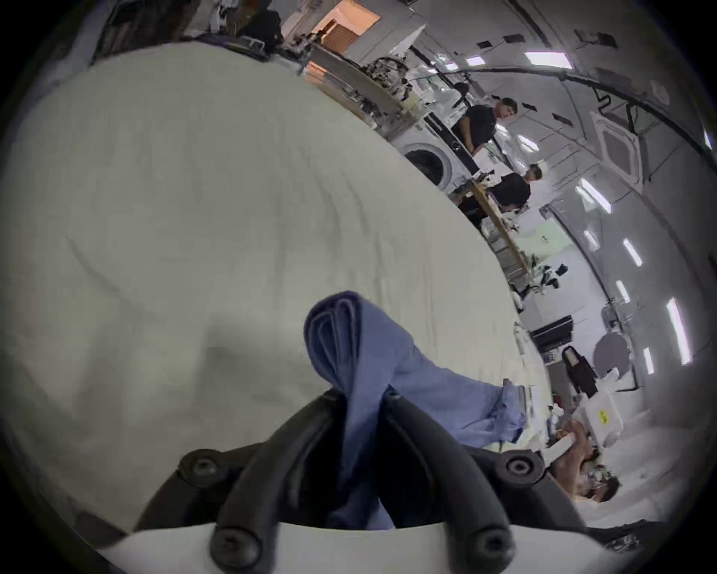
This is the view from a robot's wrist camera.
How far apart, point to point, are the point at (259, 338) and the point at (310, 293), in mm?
74 millimeters
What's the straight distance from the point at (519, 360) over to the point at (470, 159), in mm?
1355 millimeters
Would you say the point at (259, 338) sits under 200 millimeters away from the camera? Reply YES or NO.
YES
